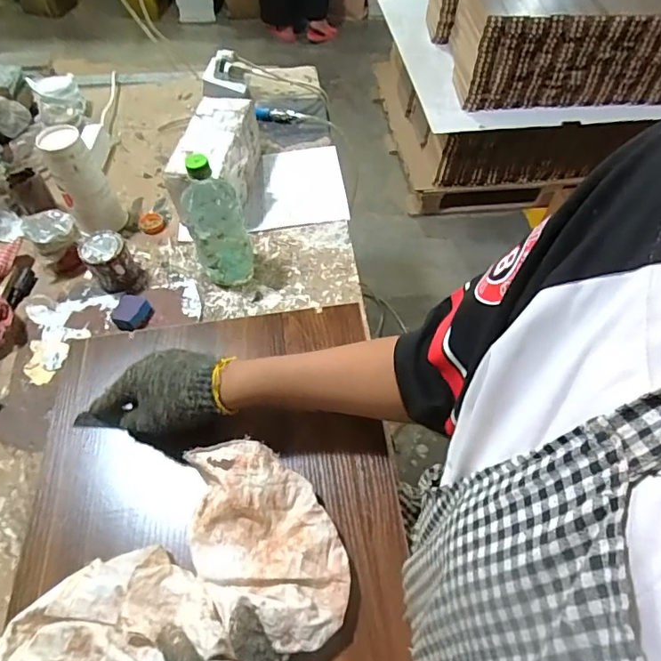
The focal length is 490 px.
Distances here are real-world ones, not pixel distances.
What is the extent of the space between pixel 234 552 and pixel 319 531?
72 millimetres

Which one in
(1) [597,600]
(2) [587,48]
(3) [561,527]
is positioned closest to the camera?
(1) [597,600]

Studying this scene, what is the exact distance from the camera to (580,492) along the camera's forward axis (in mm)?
204

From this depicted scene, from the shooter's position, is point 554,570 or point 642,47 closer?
point 554,570

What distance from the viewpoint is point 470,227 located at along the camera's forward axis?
2.031 meters

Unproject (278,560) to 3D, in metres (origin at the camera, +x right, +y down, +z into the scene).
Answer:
(-0.042, 0.187, 0.405)

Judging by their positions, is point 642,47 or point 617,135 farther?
point 617,135

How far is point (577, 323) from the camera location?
0.232m

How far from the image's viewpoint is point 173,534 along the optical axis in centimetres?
45.8

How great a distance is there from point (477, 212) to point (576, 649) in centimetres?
206.0

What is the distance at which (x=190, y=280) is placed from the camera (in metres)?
0.792

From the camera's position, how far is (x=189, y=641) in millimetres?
384

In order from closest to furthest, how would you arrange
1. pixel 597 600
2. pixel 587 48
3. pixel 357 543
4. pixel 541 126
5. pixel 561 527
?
1. pixel 597 600
2. pixel 561 527
3. pixel 357 543
4. pixel 587 48
5. pixel 541 126

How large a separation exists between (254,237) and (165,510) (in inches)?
19.39

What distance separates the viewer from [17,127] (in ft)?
3.294

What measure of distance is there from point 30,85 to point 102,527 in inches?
39.73

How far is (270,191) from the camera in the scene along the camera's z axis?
90.2cm

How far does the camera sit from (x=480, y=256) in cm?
185.4

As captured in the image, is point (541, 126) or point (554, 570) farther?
point (541, 126)

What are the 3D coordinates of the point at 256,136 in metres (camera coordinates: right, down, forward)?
(-0.140, -0.368, 0.933)

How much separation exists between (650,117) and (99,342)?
6.857 feet

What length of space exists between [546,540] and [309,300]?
0.571 metres

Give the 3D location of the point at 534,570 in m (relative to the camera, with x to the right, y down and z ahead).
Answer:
(0.090, 0.106, 0.219)
